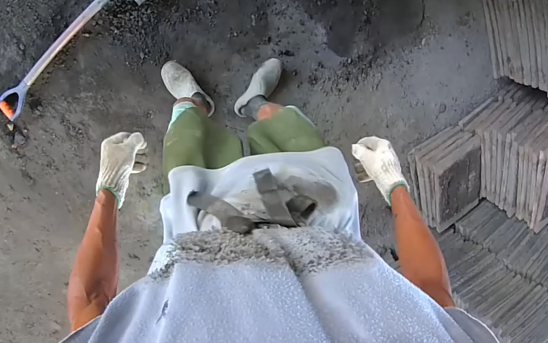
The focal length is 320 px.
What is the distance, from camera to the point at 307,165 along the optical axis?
46.3 cm

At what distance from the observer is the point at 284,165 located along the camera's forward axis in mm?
458

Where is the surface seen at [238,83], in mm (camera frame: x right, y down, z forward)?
(-130, -336, 1195)

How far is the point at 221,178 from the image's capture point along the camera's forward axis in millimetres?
507

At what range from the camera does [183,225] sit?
0.43 metres

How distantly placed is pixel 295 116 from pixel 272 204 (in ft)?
1.34

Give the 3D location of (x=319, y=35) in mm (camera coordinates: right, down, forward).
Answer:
(197, -541, 1219)

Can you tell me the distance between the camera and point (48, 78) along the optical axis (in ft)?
3.15

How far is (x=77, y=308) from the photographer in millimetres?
329

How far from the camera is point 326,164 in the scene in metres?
0.48

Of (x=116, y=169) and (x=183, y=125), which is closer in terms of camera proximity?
(x=116, y=169)

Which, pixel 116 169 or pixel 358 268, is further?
pixel 116 169

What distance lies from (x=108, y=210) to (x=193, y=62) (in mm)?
816

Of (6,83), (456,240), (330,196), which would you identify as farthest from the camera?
(456,240)

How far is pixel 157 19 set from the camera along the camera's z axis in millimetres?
1024

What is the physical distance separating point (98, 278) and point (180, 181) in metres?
0.20

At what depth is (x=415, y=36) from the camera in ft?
4.24

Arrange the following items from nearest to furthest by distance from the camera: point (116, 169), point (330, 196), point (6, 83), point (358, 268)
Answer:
1. point (358, 268)
2. point (330, 196)
3. point (116, 169)
4. point (6, 83)

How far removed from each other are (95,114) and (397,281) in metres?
1.20

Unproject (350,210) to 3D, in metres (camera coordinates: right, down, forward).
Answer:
(0.105, 0.053, 0.431)

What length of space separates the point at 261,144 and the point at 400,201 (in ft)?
0.98

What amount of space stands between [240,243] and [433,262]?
30.2cm
